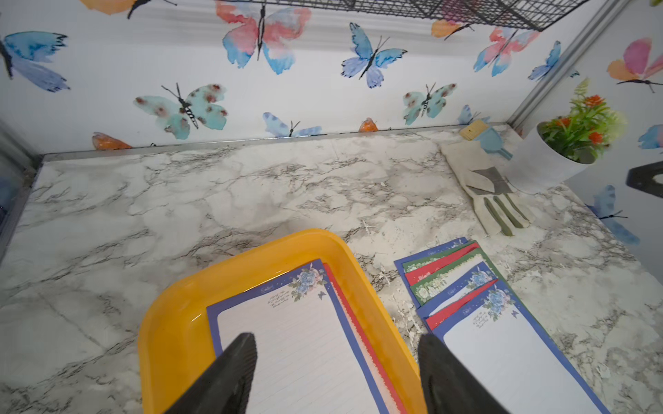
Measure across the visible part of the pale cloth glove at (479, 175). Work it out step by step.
Actual span ≈ 24.6 cm
Edge pixels: (459, 142), (514, 231)
Span in the image = √((514 − 459)² + (231 − 142)²) = 105 px
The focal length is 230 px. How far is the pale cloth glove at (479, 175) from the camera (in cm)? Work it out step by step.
Depth = focal length × actual span / span in the image = 230 × 24.6 / 105 = 53.9 cm
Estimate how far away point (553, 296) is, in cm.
42.7
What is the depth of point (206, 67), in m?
0.381
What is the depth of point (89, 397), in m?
0.256
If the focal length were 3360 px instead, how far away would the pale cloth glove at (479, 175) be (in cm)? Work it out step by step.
Depth = focal length × actual span / span in the image = 3360 × 24.6 / 105 = 787.2 cm
